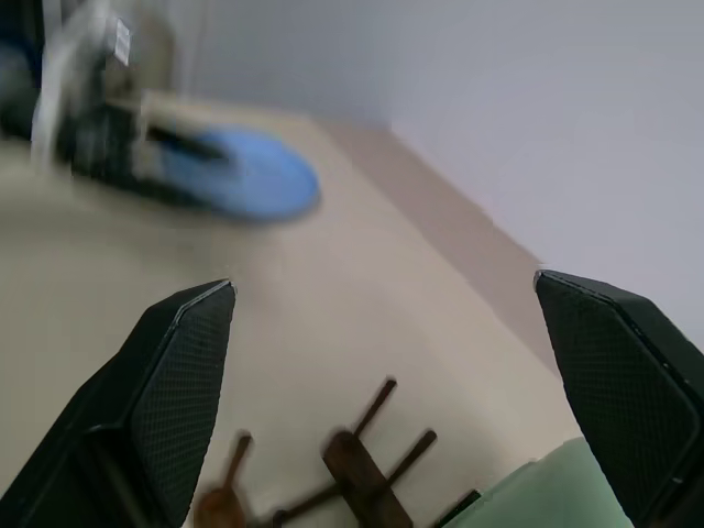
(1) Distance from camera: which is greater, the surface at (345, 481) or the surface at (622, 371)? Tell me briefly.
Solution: The surface at (345, 481).
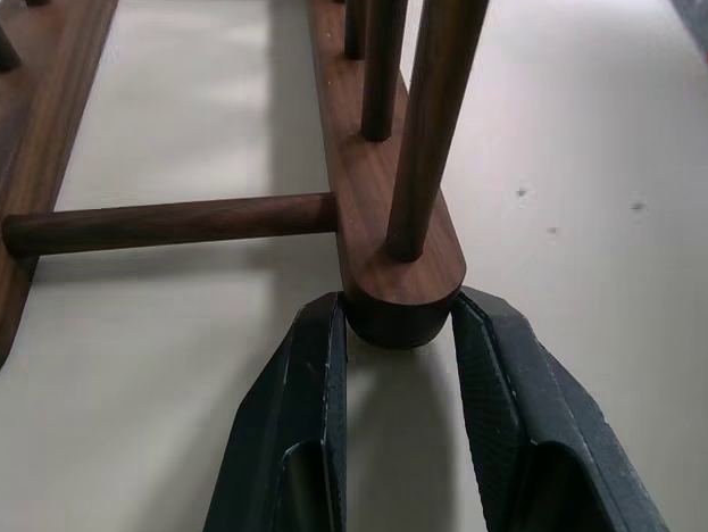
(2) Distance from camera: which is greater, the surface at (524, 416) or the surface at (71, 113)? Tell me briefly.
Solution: The surface at (71, 113).
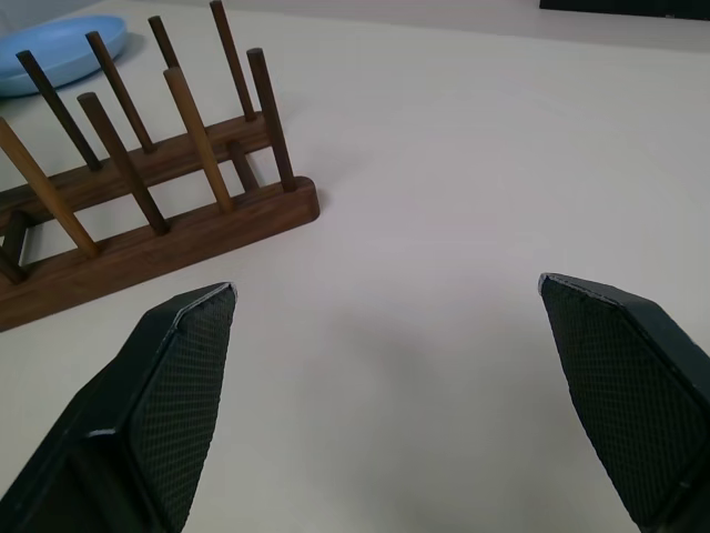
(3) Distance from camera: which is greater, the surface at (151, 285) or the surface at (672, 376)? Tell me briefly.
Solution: The surface at (151, 285).
